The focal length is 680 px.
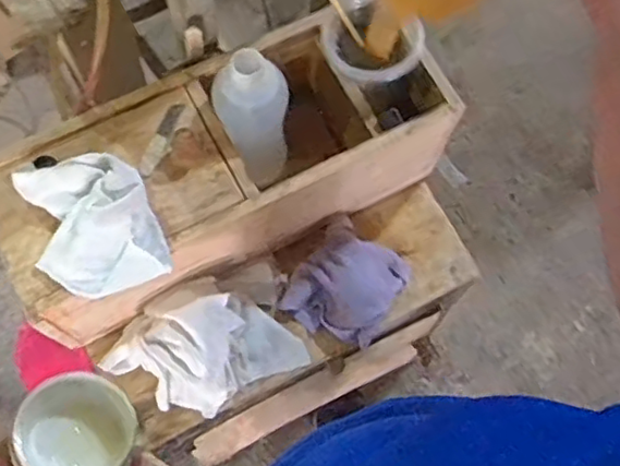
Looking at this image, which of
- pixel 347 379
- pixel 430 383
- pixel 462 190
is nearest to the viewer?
pixel 347 379

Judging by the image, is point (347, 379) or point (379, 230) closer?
point (379, 230)

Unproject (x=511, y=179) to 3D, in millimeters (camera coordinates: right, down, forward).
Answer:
(454, -120, 1560)

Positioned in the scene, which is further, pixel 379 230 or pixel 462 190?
pixel 462 190

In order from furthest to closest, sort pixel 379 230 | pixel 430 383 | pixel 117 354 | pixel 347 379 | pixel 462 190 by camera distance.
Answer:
pixel 462 190
pixel 430 383
pixel 347 379
pixel 379 230
pixel 117 354

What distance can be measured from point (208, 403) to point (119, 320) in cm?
14.7

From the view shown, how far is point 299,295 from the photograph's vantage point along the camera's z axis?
0.89 m

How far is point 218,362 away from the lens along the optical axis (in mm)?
785

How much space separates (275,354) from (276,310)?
0.06 m

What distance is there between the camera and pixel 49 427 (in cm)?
47.8

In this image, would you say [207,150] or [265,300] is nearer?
[207,150]

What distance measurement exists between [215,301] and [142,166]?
17.7cm

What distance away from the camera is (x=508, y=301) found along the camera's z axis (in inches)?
58.47

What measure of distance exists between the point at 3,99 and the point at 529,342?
128.2cm

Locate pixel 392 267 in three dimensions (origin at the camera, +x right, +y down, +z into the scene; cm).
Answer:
(10.8, 4.6, 89.4)

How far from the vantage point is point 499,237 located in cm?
154.6

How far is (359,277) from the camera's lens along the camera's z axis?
853mm

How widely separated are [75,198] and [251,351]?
0.29 metres

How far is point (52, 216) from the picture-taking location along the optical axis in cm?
71.0

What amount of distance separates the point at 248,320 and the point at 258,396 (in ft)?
0.33

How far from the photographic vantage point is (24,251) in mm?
705

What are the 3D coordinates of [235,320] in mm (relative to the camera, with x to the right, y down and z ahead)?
(-90, 105, 822)

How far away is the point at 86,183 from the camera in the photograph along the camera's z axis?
704 mm
